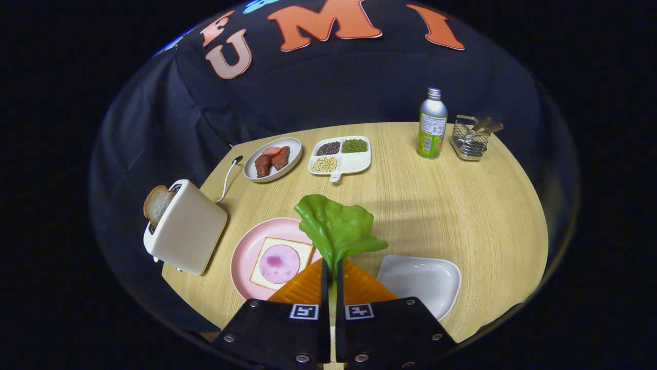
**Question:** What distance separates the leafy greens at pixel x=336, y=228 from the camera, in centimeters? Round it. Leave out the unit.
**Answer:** 16

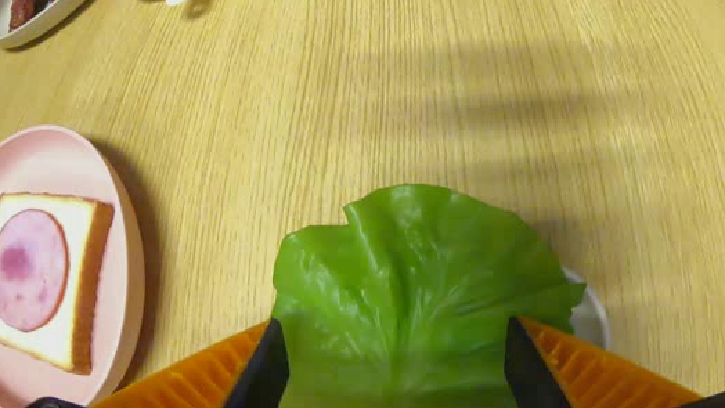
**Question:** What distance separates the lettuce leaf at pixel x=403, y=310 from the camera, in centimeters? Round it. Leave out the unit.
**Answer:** 15

